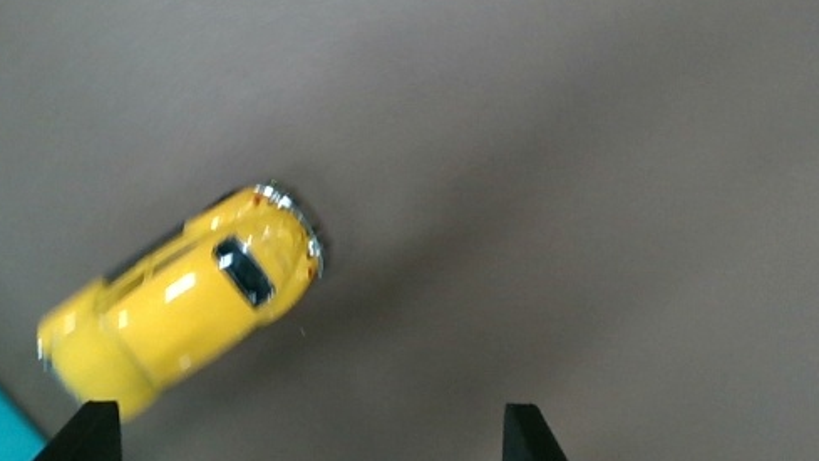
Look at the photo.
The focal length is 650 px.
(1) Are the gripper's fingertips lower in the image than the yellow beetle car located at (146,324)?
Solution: Yes.
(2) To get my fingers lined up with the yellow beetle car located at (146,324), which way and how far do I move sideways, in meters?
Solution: 0.058 meters left, approximately.
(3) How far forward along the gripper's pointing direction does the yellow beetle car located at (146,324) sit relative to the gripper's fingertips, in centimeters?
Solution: The yellow beetle car located at (146,324): 5.0 centimeters.
